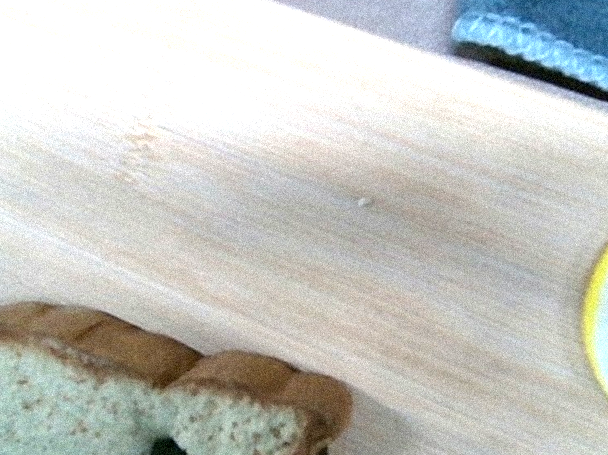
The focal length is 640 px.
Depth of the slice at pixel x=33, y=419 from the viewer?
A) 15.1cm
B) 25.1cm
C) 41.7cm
A) 15.1cm
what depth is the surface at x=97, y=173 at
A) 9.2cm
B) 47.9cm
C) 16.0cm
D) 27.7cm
C) 16.0cm
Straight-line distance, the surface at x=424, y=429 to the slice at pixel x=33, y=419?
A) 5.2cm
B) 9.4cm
B) 9.4cm
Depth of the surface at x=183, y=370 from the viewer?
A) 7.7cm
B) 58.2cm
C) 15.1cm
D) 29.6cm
C) 15.1cm
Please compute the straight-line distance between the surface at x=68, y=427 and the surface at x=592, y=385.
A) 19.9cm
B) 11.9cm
B) 11.9cm
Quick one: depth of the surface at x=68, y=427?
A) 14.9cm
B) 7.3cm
A) 14.9cm
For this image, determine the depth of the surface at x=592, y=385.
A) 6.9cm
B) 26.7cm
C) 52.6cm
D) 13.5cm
D) 13.5cm
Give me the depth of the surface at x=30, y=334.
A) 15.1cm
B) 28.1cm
A) 15.1cm
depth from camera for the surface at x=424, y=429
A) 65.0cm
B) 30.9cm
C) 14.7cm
C) 14.7cm
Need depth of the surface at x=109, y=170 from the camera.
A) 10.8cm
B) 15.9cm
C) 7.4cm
B) 15.9cm
